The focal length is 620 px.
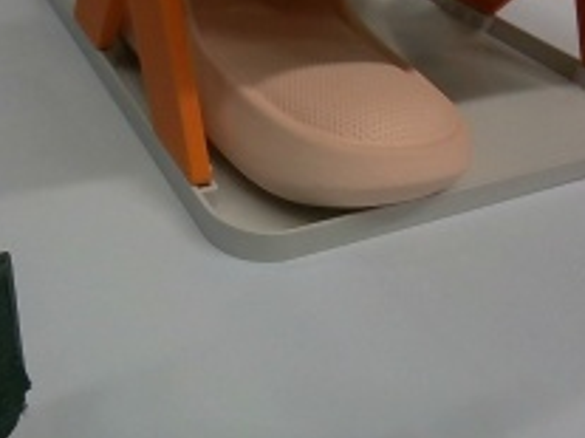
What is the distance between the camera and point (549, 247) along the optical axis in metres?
0.225

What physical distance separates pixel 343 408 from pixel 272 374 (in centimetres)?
2.1

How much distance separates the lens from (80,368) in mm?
154

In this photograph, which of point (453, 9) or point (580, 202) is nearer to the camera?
point (580, 202)

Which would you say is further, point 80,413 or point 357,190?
point 357,190

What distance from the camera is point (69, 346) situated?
0.160m

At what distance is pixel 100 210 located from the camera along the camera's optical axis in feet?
0.672

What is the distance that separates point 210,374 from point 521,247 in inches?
4.91

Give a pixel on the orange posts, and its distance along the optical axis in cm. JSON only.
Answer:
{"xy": [156, 49], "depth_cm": 20.5}

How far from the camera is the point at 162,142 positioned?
218 mm

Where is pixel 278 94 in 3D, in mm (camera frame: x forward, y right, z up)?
(206, -5, 41)

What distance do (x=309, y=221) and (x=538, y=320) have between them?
7.9 cm

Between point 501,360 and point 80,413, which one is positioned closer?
point 80,413

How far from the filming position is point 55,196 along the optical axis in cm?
20.7

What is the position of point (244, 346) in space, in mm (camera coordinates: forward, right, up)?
(168, -14, -35)

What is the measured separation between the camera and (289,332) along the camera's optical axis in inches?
6.88

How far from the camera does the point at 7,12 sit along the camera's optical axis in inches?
12.56

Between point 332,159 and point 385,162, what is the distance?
0.055 feet
